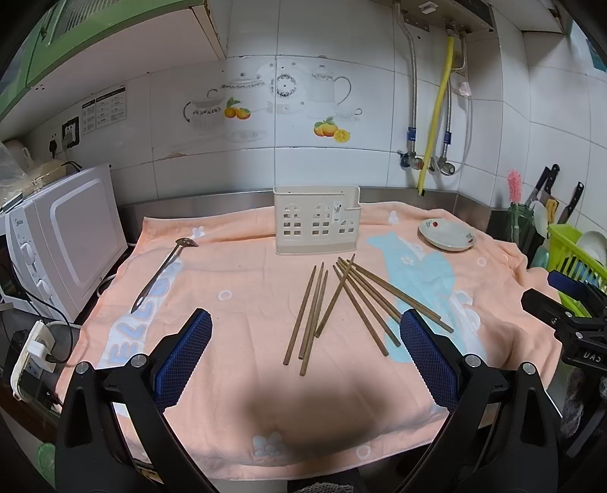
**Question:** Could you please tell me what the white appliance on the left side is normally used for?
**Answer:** Heating food

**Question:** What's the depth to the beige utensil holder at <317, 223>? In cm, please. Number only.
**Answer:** 50

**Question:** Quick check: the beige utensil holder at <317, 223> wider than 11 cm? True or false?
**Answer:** True

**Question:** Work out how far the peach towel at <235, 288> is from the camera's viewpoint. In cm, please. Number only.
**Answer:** 41

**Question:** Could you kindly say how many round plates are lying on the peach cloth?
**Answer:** One

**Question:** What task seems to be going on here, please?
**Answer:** Tidying up chopsticks and utensils

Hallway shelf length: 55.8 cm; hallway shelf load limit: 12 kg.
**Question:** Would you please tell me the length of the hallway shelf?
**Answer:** The hallway shelf is 55.8 cm long.

